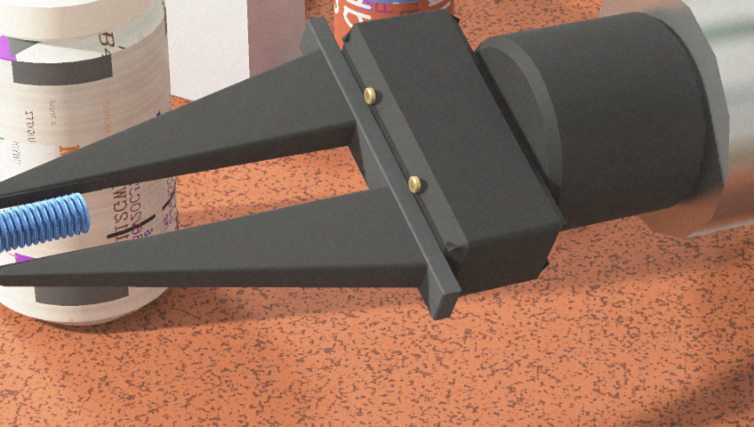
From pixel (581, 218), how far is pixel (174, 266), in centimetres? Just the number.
13.0
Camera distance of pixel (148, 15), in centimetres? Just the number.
72.2
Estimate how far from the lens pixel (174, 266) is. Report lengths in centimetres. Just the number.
62.9
